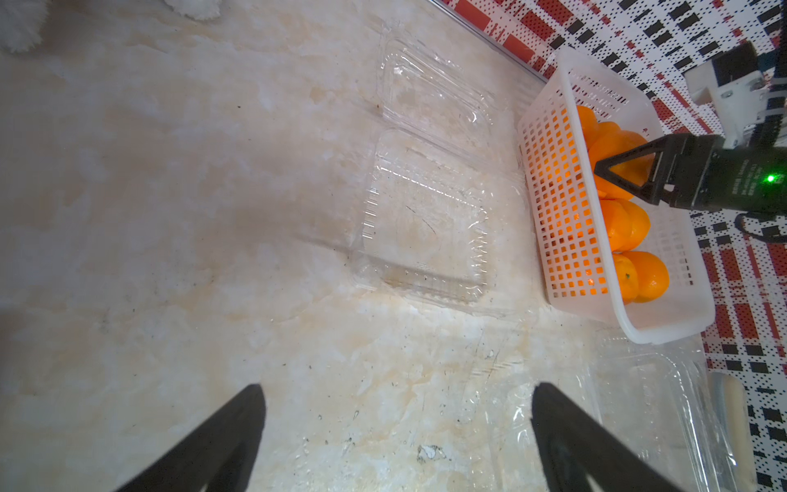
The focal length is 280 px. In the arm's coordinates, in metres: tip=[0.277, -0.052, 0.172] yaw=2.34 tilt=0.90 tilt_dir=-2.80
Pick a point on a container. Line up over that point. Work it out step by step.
Container: at (444, 244)
Where the gripper would land: (310, 367)
Gap right in the image ~ 0.140 m
Gap up in the image ~ 0.118 m
Image right, in the arm's axes = (cos(yaw), sin(yaw)) = (cos(2.34), sin(2.34)) = (-0.696, 0.718)
Image up, in the arm's axes = (-sin(yaw), cos(yaw)) = (-0.718, -0.696)
Move = gap right * image right + gap up * image up = 0.140 * (-0.696, 0.718) + 0.118 * (-0.718, -0.696) = (-0.182, 0.018) m
Target = tip + move = (0.277, -0.052) + (-0.182, 0.018) = (0.095, -0.034) m
Distance to move = sqrt((-0.182)**2 + 0.018**2) = 0.183 m
Lined up to begin with (within 0.02 m)? 0.183 >= 0.02, so no
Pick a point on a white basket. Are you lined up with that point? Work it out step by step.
White basket: at (583, 289)
Where the gripper would land: (310, 367)
Gap right in the image ~ 0.290 m
Gap up in the image ~ 0.070 m
Image right, in the arm's axes = (cos(yaw), sin(yaw)) = (cos(2.34), sin(2.34)) = (-0.696, 0.718)
Image up, in the arm's axes = (-sin(yaw), cos(yaw)) = (-0.718, -0.696)
Move = gap right * image right + gap up * image up = 0.290 * (-0.696, 0.718) + 0.070 * (-0.718, -0.696) = (-0.252, 0.159) m
Target = tip + move = (0.277, -0.052) + (-0.252, 0.159) = (0.025, 0.107) m
Distance to move = sqrt((-0.252)**2 + 0.159**2) = 0.298 m
Lined up (within 0.02 m)? 0.298 >= 0.02, so no
